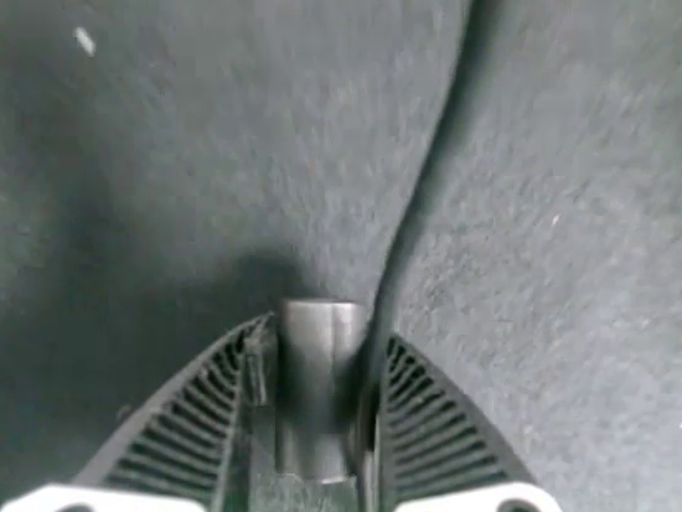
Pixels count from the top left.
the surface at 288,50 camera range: 14 centimeters
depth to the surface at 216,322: 15 centimeters
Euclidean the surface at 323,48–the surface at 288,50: 1 centimeter
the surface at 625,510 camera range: 14 centimeters
